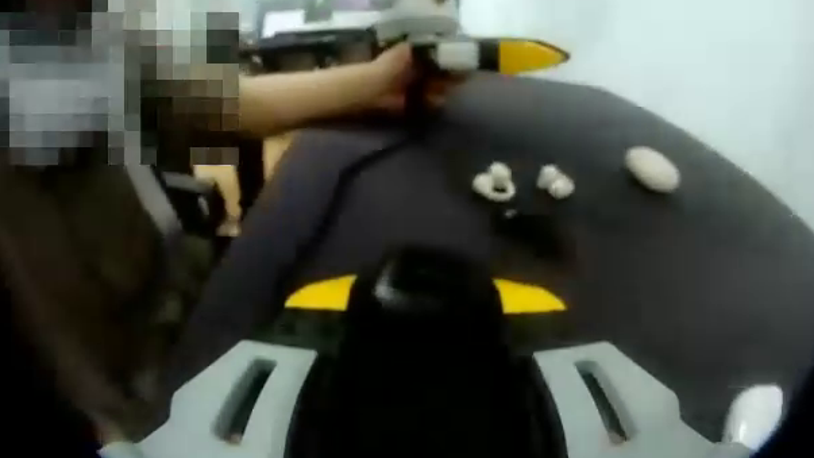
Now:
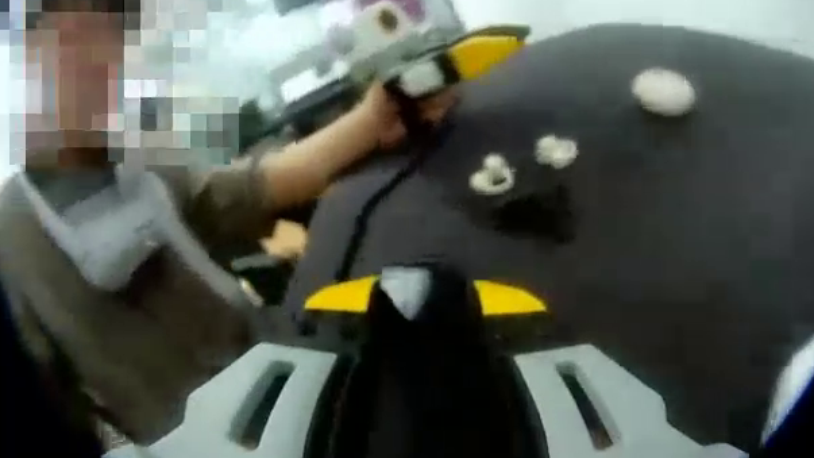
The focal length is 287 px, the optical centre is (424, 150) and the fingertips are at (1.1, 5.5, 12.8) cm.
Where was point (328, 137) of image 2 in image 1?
[312, 81]
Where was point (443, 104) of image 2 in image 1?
[447, 94]
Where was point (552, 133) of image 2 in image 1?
[555, 164]
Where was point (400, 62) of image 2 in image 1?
[435, 35]
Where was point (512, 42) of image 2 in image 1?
[554, 59]
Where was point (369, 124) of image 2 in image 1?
[371, 83]
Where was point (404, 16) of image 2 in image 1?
out of view
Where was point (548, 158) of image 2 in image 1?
[548, 185]
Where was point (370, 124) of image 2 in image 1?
[373, 84]
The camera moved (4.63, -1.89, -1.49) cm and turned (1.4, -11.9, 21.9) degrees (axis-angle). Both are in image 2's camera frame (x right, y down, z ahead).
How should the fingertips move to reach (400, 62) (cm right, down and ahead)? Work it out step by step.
In image 1: (435, 35)
Lens distortion: small
Without the rotation = (435, 35) rotated by (-1.4, 11.9, -21.9) degrees = (451, 34)
Disparity in x = 451 - 400 = 51 px
Pixels from centre = 451 - 424 = 27 px
Depth = (focal length × move right - pixels from centre × move ahead) / disparity = (287 × 4.63 - 27 × (-1.49)) / 51 = (1328.81 - (-40.23)) / 51 = 1369.04 / 51 = 26.8 cm
Right of the camera ≈ -2.4 cm
Down from the camera ≈ -8.5 cm
Offset = (right, down, depth) - fingertips = (-2.4, -8.5, 26.8) - (1.1, 5.5, 12.8) = (-3.5, -14.0, 14.0) cm
Between the fingers? no
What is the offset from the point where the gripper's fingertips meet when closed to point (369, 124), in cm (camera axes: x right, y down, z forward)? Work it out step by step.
In image 1: (371, 83)
Lens distortion: small
Without the rotation = (371, 83) rotated by (-1.4, 11.9, -21.9) degrees = (411, 105)
Disparity in x = 411 - 369 = 42 px
Pixels from centre = 411 - 424 = -13 px
Depth = (focal length × move right - pixels from centre × move ahead) / disparity = (287 × 4.63 - (-13) × (-1.49)) / 42 = (1328.81 - 19.37) / 42 = 1309.44 / 42 = 31.2 cm
Right of the camera = (x - centre x) × depth / focal length = (369 - 424) × 31.2 / 287 = -6.0 cm
Down from the camera = (y - centre y) × depth / focal length = (124 - 150) × 31.2 / 287 = -2.8 cm
Offset = (right, down, depth) - fingertips = (-6.0, -2.8, 31.2) - (1.1, 5.5, 12.8) = (-7.1, -8.3, 18.4) cm
Between the fingers? no
